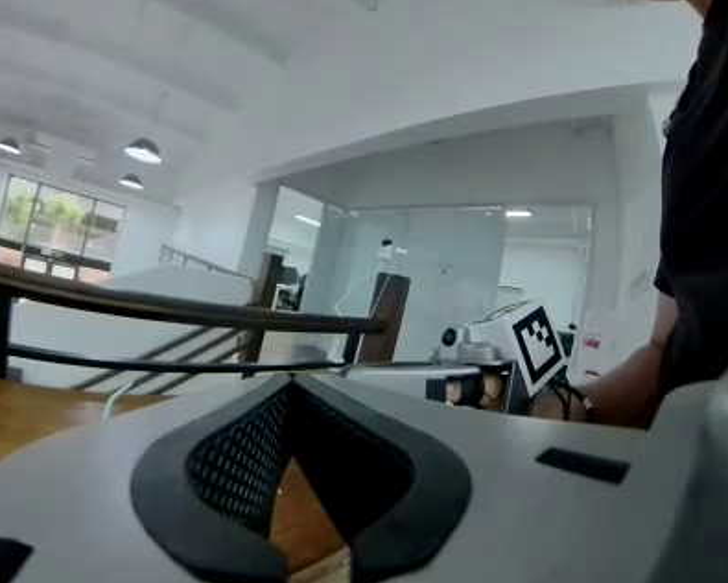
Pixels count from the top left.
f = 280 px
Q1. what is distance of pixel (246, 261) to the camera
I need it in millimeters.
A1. Approximately 3308mm.

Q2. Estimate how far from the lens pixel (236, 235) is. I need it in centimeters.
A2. 335cm.

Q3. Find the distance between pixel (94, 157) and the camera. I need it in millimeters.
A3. That's 3531mm.

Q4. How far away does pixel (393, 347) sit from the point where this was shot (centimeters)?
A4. Approximately 167cm.

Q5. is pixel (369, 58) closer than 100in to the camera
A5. yes

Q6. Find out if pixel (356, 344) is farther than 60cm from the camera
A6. yes

